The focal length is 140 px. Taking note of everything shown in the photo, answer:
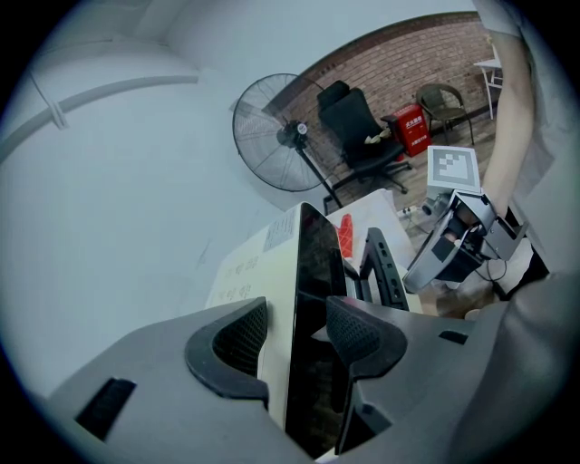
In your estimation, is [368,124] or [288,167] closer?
[288,167]

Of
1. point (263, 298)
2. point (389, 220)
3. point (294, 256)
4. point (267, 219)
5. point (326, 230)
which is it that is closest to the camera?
point (263, 298)

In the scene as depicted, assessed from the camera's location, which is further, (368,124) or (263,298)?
(368,124)

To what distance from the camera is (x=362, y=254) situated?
36.8cm

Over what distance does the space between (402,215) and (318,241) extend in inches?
50.69

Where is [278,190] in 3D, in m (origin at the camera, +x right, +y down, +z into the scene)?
(-0.125, -0.318, 1.108)

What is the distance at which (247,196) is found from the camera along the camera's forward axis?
807 millimetres

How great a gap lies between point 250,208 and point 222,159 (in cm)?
36.9

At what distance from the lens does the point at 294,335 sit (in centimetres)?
8.0

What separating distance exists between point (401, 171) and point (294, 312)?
2.06 meters

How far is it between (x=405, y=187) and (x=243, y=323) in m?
1.85

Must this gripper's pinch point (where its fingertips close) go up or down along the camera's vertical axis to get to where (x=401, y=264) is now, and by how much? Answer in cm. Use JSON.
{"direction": "down", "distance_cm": 3.2}

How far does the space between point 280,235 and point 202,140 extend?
3.129ft

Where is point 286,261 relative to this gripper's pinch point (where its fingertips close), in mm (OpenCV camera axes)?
(-14, -27, 0)

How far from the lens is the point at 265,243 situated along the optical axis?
5.33 inches

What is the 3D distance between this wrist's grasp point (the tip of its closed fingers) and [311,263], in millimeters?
26

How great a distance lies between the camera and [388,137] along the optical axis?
1.25m

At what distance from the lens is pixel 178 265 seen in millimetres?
389

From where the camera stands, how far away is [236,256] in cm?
15.6

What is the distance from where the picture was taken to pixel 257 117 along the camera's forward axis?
73.7cm

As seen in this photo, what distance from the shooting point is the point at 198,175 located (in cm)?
58.0

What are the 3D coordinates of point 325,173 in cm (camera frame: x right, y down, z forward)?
(27.3, -47.6, 111.0)

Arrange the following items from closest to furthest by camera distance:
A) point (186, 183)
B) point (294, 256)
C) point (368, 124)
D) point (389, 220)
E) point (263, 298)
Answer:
point (263, 298) → point (294, 256) → point (389, 220) → point (186, 183) → point (368, 124)

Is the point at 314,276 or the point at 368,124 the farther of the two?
the point at 368,124

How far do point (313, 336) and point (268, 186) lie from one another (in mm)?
1045

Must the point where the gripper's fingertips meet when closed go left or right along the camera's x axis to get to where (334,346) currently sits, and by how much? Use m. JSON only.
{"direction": "right", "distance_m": 0.021}

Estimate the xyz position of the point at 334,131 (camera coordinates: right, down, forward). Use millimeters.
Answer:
(460, -1095, 1320)
